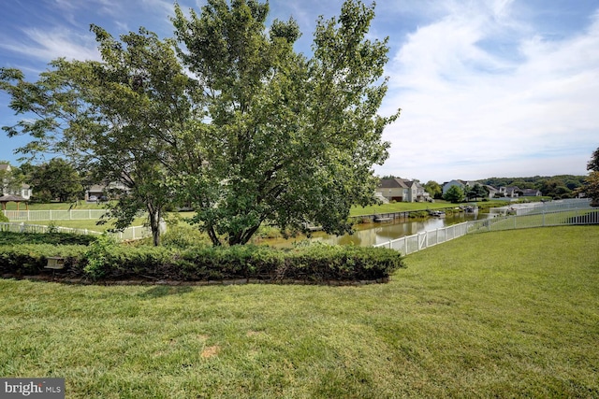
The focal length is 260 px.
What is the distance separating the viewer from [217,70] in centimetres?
881

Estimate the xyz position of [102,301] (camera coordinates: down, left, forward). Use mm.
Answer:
(1963, 3791, 5098)

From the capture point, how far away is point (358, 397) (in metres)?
2.64

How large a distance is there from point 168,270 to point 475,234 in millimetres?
15993

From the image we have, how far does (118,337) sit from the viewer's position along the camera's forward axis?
11.9ft

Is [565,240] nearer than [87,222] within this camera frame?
Yes

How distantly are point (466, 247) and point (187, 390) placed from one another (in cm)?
1212

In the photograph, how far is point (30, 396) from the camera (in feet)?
8.94

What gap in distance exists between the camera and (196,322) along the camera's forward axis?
4086mm

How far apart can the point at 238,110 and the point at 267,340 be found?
6.65 m

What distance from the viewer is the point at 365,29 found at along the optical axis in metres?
6.91

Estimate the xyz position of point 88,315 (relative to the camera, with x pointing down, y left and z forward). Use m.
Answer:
(1.96, 3.56, 4.47)

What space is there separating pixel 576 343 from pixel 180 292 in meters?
6.64

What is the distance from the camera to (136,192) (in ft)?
32.4

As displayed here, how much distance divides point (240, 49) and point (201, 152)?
3.75 m

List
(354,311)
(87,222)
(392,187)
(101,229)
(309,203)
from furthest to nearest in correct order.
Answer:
(392,187)
(87,222)
(101,229)
(309,203)
(354,311)

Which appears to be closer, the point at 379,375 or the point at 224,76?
the point at 379,375

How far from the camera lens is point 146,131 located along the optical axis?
860 cm

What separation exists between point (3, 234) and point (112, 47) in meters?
8.39

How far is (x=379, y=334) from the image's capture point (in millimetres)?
3742

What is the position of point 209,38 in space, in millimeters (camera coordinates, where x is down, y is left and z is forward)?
(-5242, 2941, 8625)

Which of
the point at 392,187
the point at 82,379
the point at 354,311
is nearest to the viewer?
the point at 82,379

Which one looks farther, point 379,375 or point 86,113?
point 86,113
